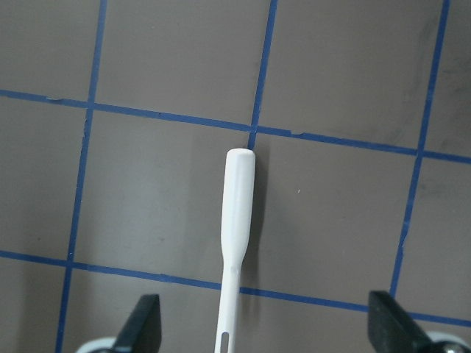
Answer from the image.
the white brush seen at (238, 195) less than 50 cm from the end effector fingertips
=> Yes
